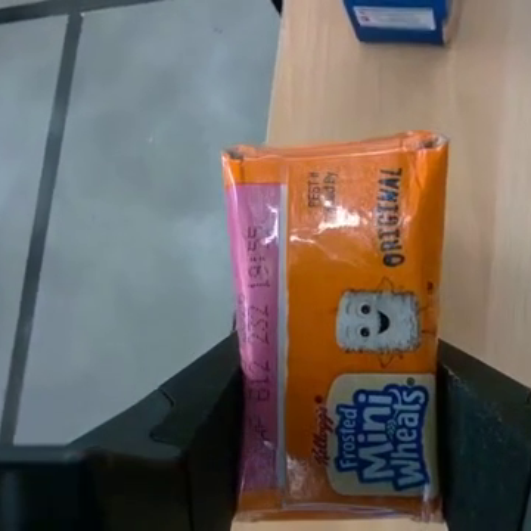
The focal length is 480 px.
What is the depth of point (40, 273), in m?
1.65
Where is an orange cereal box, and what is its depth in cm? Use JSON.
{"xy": [337, 205], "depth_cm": 7.9}
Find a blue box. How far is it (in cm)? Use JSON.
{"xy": [412, 27], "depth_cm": 19.8}
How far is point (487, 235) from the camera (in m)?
0.19
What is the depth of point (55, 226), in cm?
165.0
